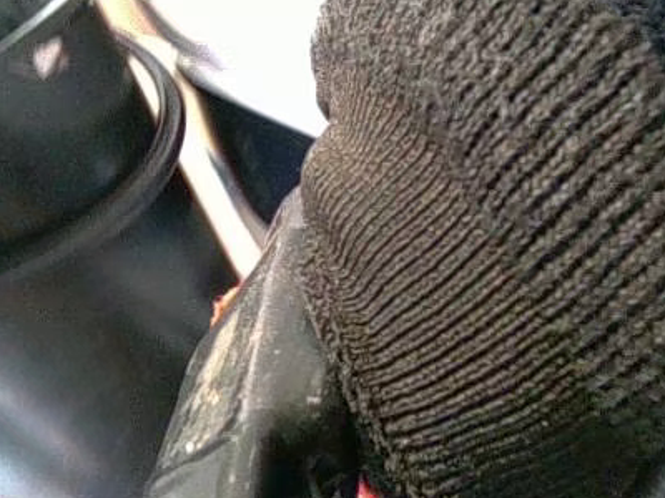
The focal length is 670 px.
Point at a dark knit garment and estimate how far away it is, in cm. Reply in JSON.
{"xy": [544, 259], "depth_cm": 5.5}
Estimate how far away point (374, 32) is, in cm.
6.3
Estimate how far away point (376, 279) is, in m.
0.06
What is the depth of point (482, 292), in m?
0.06
